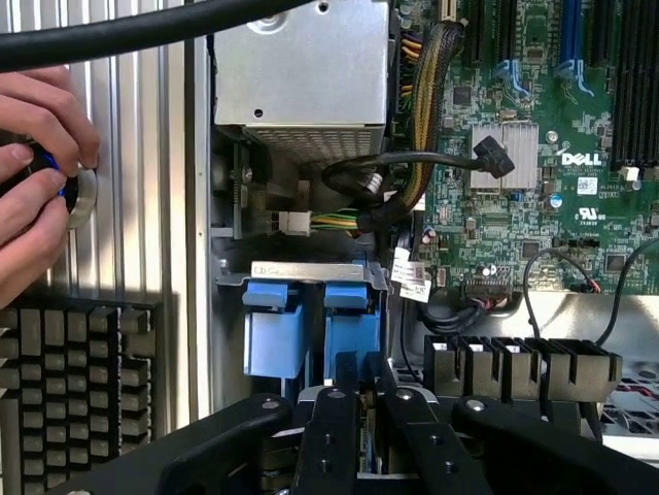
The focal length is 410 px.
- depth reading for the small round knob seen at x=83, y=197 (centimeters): 31.9
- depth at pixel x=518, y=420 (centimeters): 9.6
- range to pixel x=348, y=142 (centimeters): 17.4
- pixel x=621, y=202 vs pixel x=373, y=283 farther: pixel x=621, y=202
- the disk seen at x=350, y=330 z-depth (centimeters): 16.1
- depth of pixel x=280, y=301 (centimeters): 15.8
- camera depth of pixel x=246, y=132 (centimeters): 15.8
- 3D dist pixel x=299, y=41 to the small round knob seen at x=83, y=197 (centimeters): 25.8
